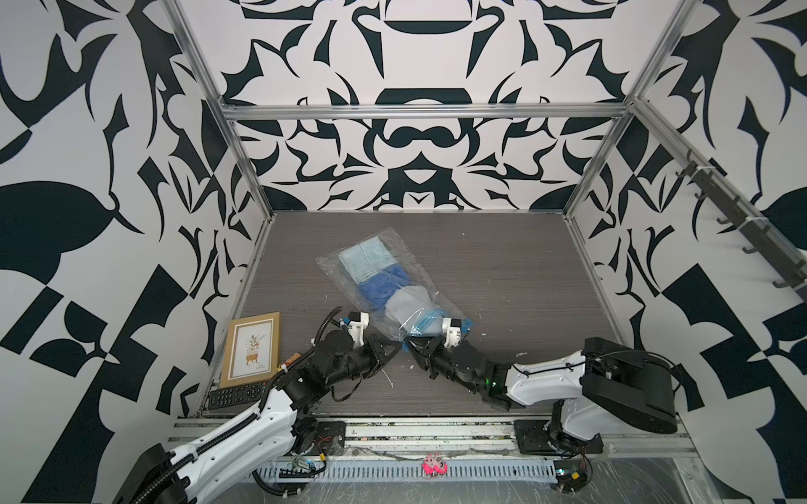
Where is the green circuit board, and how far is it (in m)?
(571, 475), 0.716 m
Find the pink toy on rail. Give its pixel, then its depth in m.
(431, 464), 0.712 m
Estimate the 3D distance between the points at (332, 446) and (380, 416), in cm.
13.0
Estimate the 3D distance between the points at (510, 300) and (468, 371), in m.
0.432
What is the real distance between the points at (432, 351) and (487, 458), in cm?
28.9
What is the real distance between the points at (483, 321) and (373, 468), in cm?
47.4
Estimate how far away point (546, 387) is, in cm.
53.4
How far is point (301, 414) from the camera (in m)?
0.577
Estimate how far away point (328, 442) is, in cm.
74.1
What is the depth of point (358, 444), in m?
0.753
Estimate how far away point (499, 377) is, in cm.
64.9
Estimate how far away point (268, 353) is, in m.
0.872
